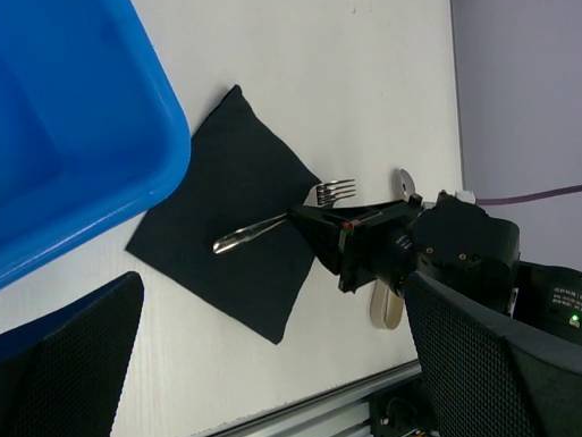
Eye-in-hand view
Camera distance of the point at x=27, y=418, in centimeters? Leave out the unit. 8.1
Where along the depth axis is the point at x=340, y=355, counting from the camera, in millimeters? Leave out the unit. 549
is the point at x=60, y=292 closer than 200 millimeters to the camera No
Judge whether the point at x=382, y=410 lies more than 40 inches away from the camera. No
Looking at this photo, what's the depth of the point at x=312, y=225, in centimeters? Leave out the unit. 43.8
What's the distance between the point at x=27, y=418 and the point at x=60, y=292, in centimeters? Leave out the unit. 28.1
